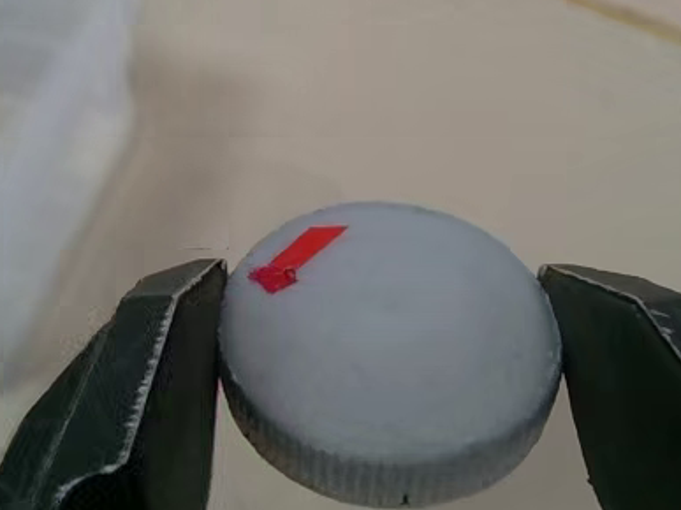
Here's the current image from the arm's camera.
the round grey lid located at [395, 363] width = 44 mm
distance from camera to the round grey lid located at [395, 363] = 84 mm
